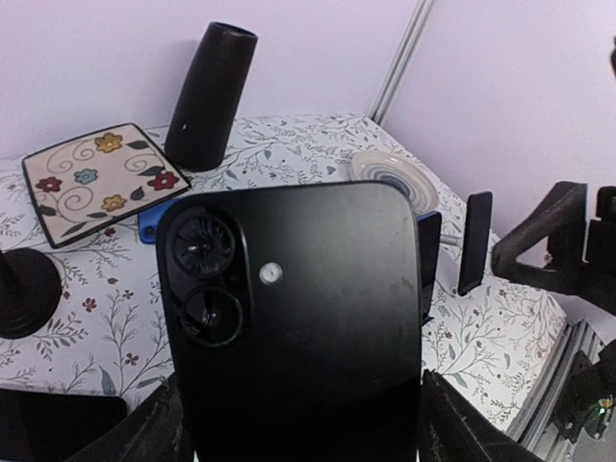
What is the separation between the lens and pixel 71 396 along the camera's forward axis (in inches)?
8.54

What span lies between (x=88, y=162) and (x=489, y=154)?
775mm

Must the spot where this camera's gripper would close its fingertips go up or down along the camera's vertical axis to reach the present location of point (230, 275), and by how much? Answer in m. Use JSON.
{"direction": "up", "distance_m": 0.039}

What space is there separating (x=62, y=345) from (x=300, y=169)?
1.476 ft

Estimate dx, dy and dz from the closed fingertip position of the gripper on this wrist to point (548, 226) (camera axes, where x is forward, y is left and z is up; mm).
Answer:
(43, -124, 52)

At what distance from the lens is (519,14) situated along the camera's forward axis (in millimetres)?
486

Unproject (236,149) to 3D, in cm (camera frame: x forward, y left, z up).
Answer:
(55.8, 12.0, 13.4)

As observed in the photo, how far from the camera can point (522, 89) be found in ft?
1.768

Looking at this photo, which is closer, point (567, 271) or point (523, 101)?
point (567, 271)

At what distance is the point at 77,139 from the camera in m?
0.437

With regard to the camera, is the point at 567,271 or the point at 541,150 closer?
the point at 567,271

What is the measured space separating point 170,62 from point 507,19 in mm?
676

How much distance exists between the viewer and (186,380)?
79 millimetres

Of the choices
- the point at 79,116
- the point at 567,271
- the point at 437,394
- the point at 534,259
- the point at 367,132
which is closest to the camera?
the point at 437,394

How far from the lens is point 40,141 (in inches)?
16.26

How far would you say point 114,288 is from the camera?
31.6 centimetres

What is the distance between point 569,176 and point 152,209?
0.738 m

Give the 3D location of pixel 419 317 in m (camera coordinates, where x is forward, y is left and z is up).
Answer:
(0.088, -0.033, -0.026)

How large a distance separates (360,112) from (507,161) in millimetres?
400

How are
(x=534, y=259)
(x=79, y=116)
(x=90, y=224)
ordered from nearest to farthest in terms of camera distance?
(x=90, y=224) < (x=79, y=116) < (x=534, y=259)

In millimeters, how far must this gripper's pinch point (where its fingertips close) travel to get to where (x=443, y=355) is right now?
353

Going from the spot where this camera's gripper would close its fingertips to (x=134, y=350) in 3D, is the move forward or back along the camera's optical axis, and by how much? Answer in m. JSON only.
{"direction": "forward", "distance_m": 0.185}

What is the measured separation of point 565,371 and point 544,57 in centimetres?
59.4

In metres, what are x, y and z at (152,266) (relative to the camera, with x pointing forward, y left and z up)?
(0.353, 0.177, -0.046)

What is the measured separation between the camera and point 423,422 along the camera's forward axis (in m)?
0.086

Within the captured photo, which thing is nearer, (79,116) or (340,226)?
(340,226)

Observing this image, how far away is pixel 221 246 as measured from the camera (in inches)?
3.16
